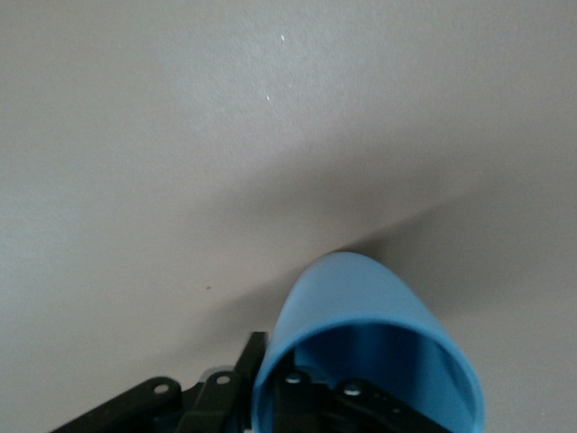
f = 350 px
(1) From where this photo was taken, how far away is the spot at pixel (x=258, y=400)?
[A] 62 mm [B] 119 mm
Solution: B
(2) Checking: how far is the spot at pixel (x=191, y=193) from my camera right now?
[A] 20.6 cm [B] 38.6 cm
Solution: A
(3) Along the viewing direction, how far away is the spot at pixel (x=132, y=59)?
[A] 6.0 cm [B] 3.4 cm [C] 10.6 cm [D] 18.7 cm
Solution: D
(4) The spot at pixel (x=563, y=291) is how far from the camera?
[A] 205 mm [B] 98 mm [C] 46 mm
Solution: A
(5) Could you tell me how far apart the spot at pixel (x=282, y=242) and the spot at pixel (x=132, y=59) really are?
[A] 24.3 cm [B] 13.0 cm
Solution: B
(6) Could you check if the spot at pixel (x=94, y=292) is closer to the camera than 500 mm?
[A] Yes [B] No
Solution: A
